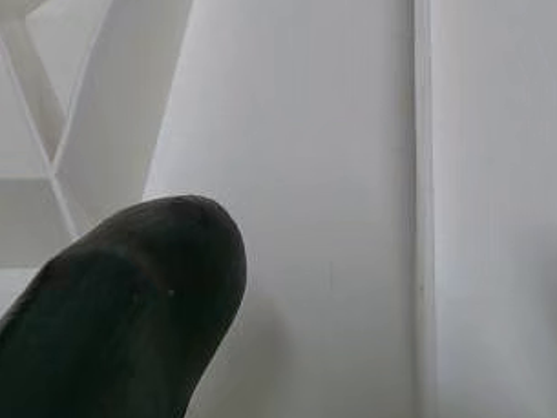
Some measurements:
Q: What distance is there between the upturned tabletop @ <353, 103> and the surface at <263, 6>? Answer in cm. Roughly is fine.
A: The vector from the upturned tabletop @ <353, 103> to the surface at <263, 6> has a length of 4 centimeters.
Q: Of the surface at <216, 243> and the surface at <269, 19>, which lies nearer to the camera?
A: Of the surface at <216, 243> and the surface at <269, 19>, the camera is closer to the surface at <216, 243>.
Q: I'd like the distance from the camera to the upturned tabletop @ <353, 103>. Answer in cm. Roughly is fine.
A: Looking through the camera, the upturned tabletop @ <353, 103> is about 17 centimeters away.
Q: Checking: how far is the surface at <198, 22> from the surface at <121, 325>? Answer in cm. Roughly is fine.
A: The surface at <198, 22> and the surface at <121, 325> are 14 centimeters apart.
Q: Compute the depth of the surface at <198, 22> in camera coordinates. Answer in cm. Roughly is fine.
A: The depth of the surface at <198, 22> is 20 centimeters.
Q: Depth comparison between the surface at <263, 6> and the surface at <154, 252>: which is farther?
A: Out of the surface at <263, 6> and the surface at <154, 252>, the one further from the camera is the surface at <263, 6>.
Q: How far into the scene is the surface at <291, 338>, counting from the camera? Answer in cm. Roughly is fine.
A: Looking through the camera, the surface at <291, 338> is about 14 centimeters away.
Q: I'd like the distance from the camera to the surface at <121, 325>. Answer in cm. Roughly is fine.
A: Measured from the camera, the surface at <121, 325> is 7 centimeters away.
